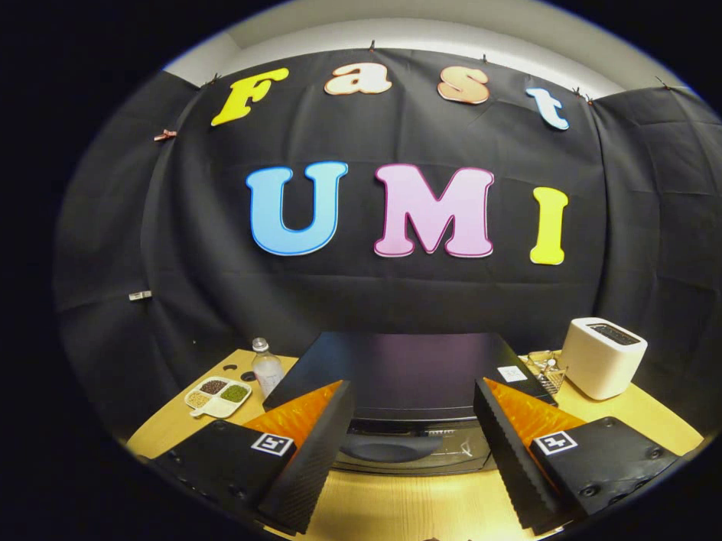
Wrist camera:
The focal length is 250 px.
Out of pixel 549,279 and the white toaster at 603,357, closest to the camera is the white toaster at 603,357.
Of the black box-shaped toaster oven at 406,370 and pixel 299,144, the one with the larger depth is pixel 299,144.
The real-world distance between pixel 549,279 and the white toaster at 603,357 is approximately 48.7 centimetres.
Of the pair pixel 295,422 and pixel 233,246, the one farther out is pixel 233,246.
When pixel 515,163 and pixel 283,374 are compared by camera distance, the farther is pixel 515,163.
